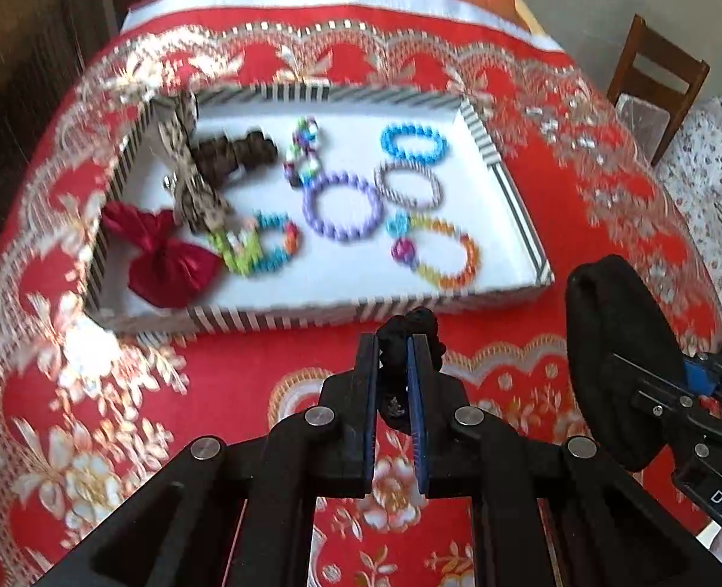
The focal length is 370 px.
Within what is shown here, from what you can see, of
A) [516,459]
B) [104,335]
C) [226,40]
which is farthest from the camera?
[226,40]

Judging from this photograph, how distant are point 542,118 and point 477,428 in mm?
483

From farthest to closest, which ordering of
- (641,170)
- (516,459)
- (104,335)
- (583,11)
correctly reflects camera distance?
1. (583,11)
2. (641,170)
3. (104,335)
4. (516,459)

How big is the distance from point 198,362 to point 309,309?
87 millimetres

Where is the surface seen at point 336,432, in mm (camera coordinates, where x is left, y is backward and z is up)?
(6, -78, -31)

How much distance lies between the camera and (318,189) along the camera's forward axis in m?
0.294

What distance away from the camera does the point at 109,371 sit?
21.0cm

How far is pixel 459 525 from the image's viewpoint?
20.0cm

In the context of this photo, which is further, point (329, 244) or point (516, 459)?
point (329, 244)

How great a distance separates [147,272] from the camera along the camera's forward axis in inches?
7.94

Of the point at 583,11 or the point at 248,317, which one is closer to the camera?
the point at 248,317

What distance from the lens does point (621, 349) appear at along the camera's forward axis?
13.4cm

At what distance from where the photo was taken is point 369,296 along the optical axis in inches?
10.28

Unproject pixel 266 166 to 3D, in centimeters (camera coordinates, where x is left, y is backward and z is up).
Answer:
(8.4, -30.2, 10.9)

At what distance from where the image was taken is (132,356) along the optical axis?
21.8 centimetres

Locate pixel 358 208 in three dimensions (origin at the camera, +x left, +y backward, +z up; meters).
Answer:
(0.003, -0.295, 0.069)

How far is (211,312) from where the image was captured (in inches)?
7.99

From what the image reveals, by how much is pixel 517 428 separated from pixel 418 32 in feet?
1.581

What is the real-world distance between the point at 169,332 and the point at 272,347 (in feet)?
0.237

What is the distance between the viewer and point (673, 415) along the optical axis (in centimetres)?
10.5

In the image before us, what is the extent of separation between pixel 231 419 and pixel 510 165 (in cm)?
35.5

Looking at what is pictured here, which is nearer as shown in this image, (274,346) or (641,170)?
(274,346)

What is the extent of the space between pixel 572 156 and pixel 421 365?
425 mm
